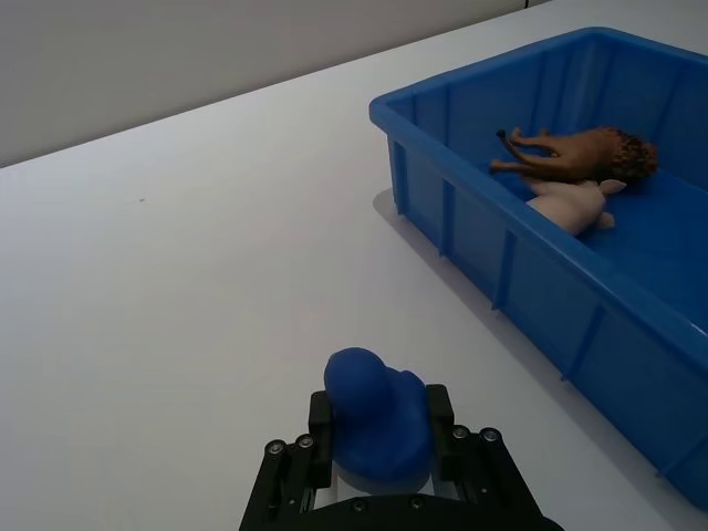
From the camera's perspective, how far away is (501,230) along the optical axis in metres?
0.182

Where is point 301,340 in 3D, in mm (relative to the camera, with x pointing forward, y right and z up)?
(223, -28, -41)

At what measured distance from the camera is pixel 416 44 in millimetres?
484

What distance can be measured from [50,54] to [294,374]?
361 millimetres

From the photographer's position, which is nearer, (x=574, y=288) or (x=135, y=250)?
(x=574, y=288)

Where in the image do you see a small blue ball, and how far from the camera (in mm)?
[376,425], 162 mm

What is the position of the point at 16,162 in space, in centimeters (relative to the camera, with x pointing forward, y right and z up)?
(39.7, -31.2, 8.9)

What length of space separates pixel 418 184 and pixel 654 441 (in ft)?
0.507

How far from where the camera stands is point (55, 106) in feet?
1.277

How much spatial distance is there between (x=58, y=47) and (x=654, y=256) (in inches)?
18.37

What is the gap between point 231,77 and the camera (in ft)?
1.455

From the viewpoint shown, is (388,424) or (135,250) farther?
(135,250)

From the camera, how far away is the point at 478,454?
0.487 feet

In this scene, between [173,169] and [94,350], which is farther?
[173,169]

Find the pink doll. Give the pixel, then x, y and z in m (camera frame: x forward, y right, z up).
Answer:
(570, 206), at (0.219, 0.108, 0.027)

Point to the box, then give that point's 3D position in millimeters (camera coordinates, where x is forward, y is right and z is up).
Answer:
(498, 238), at (187, 61, 9)

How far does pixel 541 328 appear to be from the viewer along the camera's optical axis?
18.8 centimetres

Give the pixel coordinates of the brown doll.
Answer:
[575, 151]

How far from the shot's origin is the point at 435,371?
20.0 centimetres

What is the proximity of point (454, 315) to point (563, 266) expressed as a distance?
3.28 inches

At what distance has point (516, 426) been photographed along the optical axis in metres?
0.177
